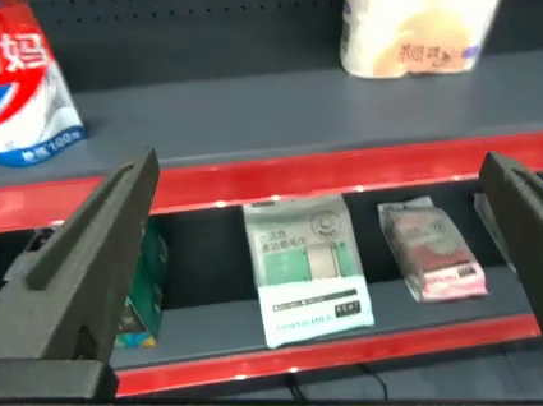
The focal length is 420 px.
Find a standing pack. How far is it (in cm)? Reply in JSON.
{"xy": [419, 10], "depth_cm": 41.1}
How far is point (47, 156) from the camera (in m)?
0.385
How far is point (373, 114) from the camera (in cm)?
41.3
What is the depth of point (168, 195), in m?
0.376
